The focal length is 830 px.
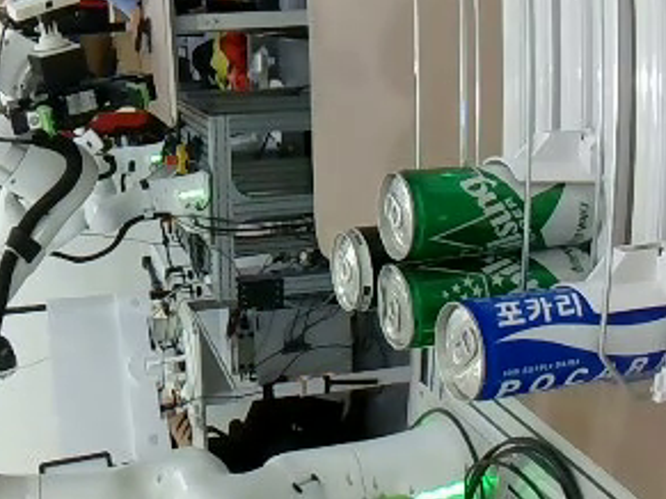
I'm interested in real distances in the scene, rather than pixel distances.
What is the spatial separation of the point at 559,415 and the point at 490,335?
0.734ft

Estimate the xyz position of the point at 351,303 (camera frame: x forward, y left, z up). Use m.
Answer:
(0.561, -0.013, -0.036)

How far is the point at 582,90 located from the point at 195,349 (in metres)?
2.240

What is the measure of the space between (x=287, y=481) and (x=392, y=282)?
1.745 ft

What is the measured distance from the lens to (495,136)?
0.642m

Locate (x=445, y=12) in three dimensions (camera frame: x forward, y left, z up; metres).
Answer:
(0.696, -0.101, 0.204)

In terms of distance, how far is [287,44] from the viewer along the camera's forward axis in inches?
138.80

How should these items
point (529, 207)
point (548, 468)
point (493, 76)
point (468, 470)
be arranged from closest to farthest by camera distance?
point (529, 207) < point (493, 76) < point (548, 468) < point (468, 470)

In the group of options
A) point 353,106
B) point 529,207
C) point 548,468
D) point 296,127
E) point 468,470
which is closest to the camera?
point 529,207

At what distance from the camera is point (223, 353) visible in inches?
122.82

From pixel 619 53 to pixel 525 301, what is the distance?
0.555 feet

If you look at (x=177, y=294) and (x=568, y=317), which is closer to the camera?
(x=568, y=317)

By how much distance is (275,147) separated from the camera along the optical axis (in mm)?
2959

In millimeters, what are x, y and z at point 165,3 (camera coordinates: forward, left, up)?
(2215, 450, 694)

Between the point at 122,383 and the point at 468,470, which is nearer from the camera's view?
the point at 468,470

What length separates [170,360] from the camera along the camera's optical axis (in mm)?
2823

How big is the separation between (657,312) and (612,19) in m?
0.177

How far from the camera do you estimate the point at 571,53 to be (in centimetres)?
52.3

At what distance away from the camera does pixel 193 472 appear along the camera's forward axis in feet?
3.028

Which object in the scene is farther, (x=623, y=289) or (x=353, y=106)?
(x=353, y=106)

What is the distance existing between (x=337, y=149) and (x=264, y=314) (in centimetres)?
263.6

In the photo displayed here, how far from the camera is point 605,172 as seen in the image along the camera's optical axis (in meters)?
0.498

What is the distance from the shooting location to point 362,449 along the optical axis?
1.033 metres
